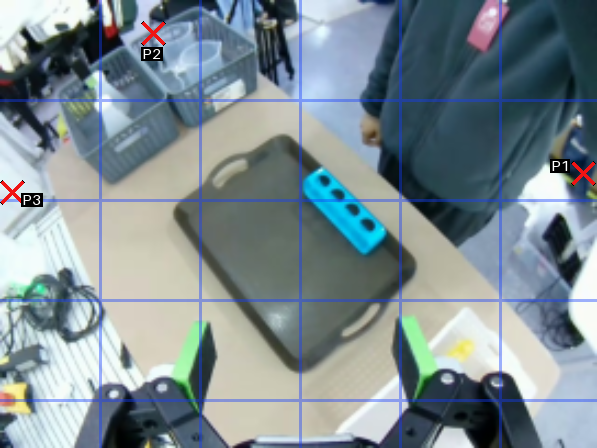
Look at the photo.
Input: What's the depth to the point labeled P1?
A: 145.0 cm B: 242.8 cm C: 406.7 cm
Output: A: 145.0 cm
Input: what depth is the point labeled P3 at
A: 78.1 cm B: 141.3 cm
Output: B: 141.3 cm
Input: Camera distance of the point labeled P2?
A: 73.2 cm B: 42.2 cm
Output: A: 73.2 cm
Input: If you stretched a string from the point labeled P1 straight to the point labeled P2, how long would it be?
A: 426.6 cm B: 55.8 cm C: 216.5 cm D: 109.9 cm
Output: C: 216.5 cm
